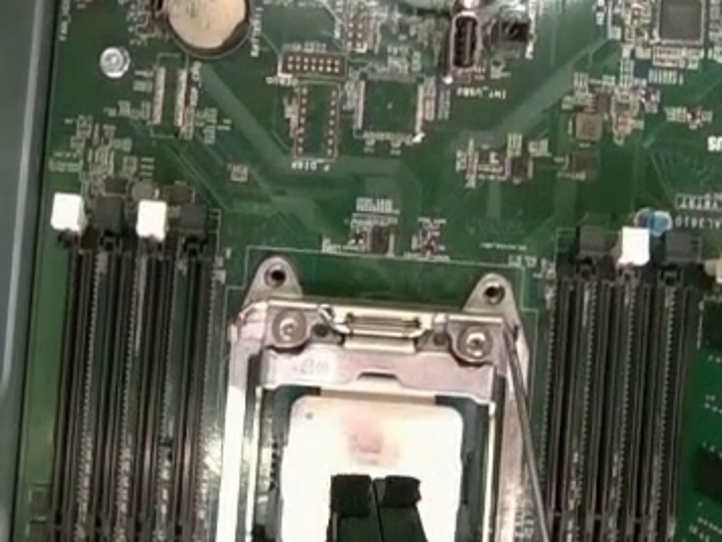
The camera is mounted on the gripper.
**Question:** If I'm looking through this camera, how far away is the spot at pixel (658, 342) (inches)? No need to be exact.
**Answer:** 8 inches

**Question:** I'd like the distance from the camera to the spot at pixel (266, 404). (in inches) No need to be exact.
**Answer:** 8 inches

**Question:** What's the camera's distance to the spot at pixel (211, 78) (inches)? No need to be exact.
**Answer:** 8 inches

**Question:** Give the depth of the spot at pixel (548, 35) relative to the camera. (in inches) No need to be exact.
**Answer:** 8 inches

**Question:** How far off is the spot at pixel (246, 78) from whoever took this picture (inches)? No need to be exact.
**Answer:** 8 inches

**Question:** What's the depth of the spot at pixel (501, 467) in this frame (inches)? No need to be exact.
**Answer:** 8 inches

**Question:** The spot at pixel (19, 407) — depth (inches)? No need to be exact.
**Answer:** 8 inches

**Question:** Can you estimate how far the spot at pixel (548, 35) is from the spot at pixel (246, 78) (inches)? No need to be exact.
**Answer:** 3 inches

